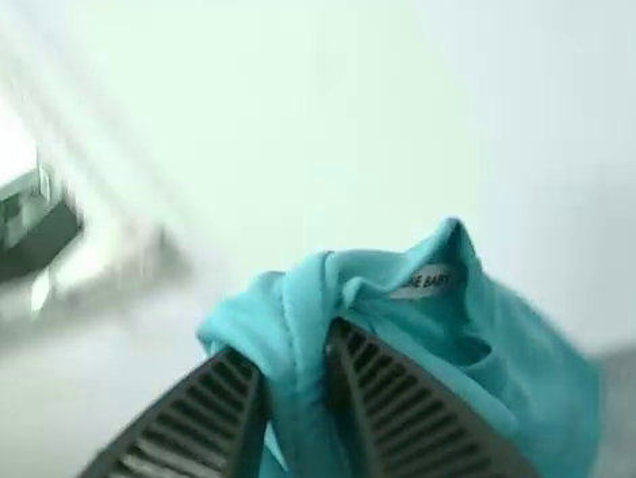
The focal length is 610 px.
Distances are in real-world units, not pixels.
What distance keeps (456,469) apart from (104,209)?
513 millimetres

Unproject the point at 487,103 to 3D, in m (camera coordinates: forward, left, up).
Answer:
(0.439, -0.124, 0.099)

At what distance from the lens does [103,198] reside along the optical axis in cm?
54.6

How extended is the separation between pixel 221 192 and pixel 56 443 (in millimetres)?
422

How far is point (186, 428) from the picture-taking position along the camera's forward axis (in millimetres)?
97

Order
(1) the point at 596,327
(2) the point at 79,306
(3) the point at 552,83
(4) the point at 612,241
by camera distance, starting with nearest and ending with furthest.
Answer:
1. (3) the point at 552,83
2. (4) the point at 612,241
3. (1) the point at 596,327
4. (2) the point at 79,306

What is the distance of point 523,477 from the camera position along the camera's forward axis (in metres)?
0.083

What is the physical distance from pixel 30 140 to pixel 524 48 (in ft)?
1.336

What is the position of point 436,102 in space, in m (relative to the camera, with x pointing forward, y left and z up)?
(0.446, -0.087, 0.101)

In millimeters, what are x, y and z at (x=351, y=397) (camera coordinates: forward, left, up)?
(105, -6, -27)

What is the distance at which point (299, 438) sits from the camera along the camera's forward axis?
0.122 meters

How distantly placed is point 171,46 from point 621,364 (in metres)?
0.456

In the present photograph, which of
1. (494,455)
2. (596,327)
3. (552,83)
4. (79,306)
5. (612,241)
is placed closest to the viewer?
(494,455)

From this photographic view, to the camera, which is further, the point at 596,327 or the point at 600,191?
the point at 596,327

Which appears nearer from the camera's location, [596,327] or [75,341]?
[596,327]

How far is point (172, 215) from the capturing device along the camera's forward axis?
1.782 feet

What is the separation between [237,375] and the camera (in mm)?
111

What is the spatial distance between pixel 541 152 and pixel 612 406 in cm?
22.1

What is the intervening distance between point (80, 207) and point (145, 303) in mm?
112

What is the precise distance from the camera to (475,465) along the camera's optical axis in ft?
0.283

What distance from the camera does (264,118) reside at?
0.479 m

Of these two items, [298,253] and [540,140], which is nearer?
[540,140]

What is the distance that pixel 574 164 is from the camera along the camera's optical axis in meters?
0.452
